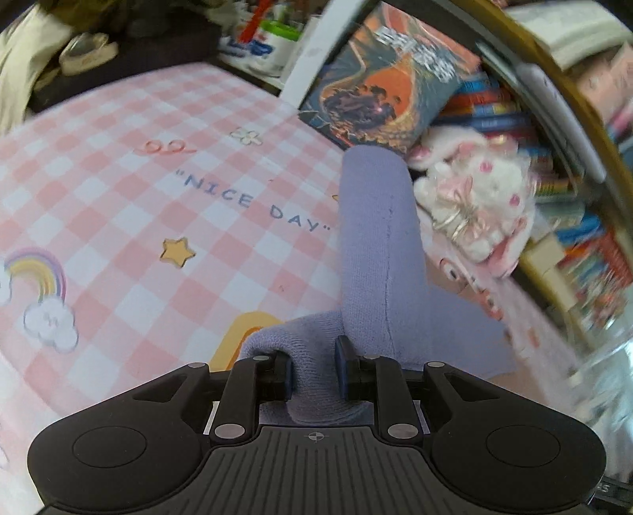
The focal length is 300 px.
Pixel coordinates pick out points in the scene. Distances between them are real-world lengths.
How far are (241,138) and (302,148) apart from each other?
3.25 inches

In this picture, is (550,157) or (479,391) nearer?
(479,391)

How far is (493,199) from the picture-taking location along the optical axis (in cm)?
34.4

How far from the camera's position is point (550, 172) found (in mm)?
409

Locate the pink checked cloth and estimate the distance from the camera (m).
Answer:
(119, 198), 0.191 m

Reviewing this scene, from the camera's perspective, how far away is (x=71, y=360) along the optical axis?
0.394ft

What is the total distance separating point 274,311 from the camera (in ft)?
0.681

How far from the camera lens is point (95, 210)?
6.88 inches

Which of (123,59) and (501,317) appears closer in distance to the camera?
(123,59)

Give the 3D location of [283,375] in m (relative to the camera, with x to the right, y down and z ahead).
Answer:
(-0.012, 0.036, 0.099)

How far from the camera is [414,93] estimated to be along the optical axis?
0.326 metres

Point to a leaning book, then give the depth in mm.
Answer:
(388, 91), 338 mm

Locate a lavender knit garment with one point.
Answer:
(380, 238)

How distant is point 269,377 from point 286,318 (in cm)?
11.3

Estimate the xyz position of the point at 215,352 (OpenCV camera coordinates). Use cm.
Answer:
(-6.3, 4.9, 17.1)

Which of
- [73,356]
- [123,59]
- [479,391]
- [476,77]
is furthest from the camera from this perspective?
[476,77]

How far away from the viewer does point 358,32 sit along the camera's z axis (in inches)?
12.41

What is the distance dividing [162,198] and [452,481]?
248 millimetres

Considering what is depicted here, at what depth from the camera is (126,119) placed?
238 mm

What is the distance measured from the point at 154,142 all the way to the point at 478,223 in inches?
16.29
